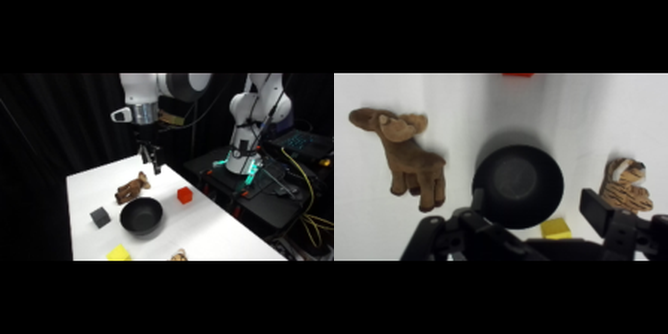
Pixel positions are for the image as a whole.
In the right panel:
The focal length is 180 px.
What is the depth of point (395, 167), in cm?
34.4
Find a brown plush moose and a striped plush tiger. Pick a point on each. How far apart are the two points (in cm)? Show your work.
Brown plush moose: at (407, 155), depth ≈ 33.5 cm
Striped plush tiger: at (626, 187), depth ≈ 36.5 cm
Difference across the image ≈ 43.3 cm
Depth difference = 36.5 − 33.5 = 3.0 cm
Straight-line distance = √(difference across the image² + depth difference²) = √(43.3² + 3.0²) = 43.4 cm
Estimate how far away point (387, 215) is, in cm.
42.7
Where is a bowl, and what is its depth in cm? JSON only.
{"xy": [518, 185], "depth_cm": 40.4}
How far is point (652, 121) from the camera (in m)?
0.37
